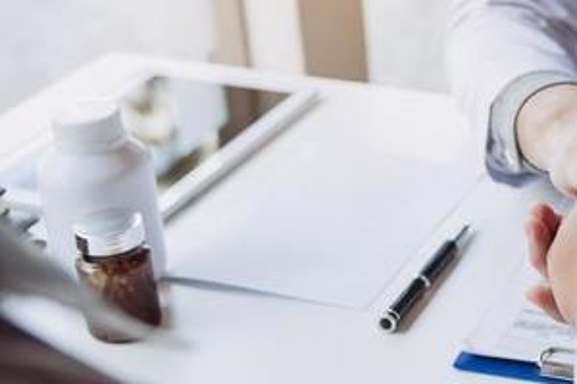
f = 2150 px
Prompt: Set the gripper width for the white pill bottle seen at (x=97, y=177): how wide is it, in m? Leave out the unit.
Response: 0.07

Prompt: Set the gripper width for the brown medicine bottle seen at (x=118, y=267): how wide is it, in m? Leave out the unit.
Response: 0.04

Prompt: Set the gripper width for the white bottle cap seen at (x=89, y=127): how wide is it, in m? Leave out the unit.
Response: 0.04

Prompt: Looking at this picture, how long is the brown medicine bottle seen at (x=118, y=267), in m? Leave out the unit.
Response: 0.08

